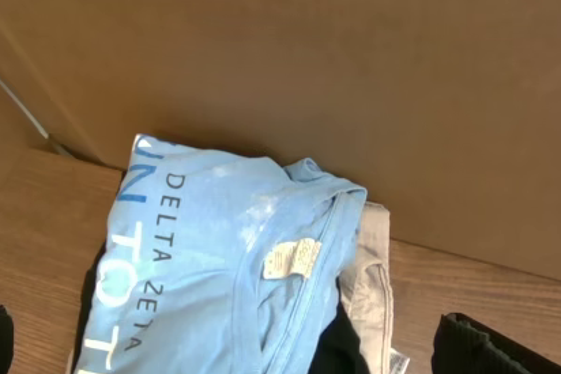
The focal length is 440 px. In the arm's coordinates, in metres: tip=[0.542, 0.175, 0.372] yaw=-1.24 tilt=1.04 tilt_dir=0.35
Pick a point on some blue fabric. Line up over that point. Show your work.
Blue fabric: at (204, 329)
Spot straight below the gripper: below the picture
Error right in the picture ≈ -0.022 m
Error up in the picture ≈ 0.053 m
Picture right, in the arm's axes = (cos(yaw), sin(yaw)) = (cos(-1.24), sin(-1.24)) = (0.325, -0.946)
Picture up, in the arm's axes = (-sin(yaw), cos(yaw)) = (0.946, 0.325)
Move = error right · picture right + error up · picture up = -0.022 · (0.325, -0.946) + 0.053 · (0.946, 0.325) = (0.043, 0.038) m
Goal = tip + move = (0.542, 0.175) + (0.043, 0.038) = (0.585, 0.213) m
Distance to move = √(0.043² + 0.038²) = 0.057 m
Lined up before moving (within 0.02 m)? 0.057 ≥ 0.02, so no
